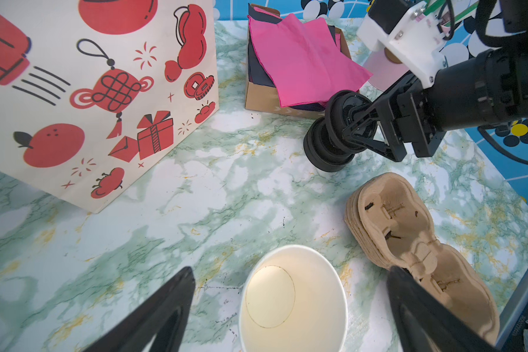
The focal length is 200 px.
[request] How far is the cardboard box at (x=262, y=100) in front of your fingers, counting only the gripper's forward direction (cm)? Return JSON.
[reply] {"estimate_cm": 28.0}
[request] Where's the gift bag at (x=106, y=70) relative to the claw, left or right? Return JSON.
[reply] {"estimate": "left"}
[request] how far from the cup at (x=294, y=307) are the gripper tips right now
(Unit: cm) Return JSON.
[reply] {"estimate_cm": 19.0}
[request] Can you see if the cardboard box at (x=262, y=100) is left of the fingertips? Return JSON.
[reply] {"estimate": true}
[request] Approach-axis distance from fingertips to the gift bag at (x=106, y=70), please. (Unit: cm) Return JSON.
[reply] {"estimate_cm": 10.8}
